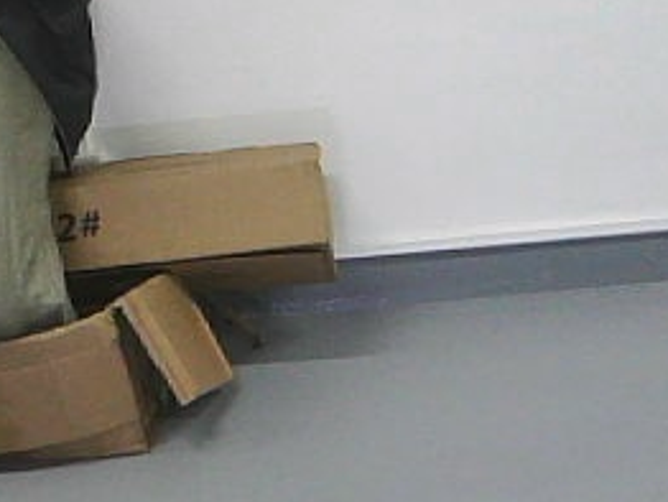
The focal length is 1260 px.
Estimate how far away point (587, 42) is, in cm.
227.2
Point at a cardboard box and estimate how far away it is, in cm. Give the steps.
Pixel: (230, 220)
Opposite edges: (186, 156), (198, 286)
Apparent size = √((198 - 186)² + (286 - 156)²) = 131 px
Physical size ≈ 23.7 cm
Depth = focal length × physical size / apparent size = 1260 × 23.7 / 131 = 228.0 cm
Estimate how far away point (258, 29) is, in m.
2.299
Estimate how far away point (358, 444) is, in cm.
205.2
